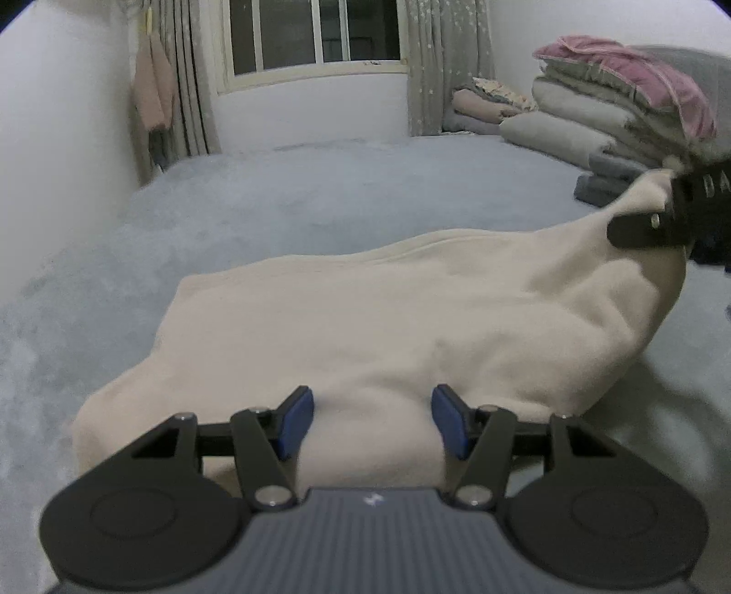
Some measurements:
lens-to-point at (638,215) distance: 12.0 centimetres
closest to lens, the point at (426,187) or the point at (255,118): The point at (426,187)
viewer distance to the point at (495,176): 63.4 centimetres
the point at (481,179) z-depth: 60.4 centimetres
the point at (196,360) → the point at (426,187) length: 48.7 centimetres
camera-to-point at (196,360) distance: 17.4 centimetres
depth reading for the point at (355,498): 6.3 centimetres
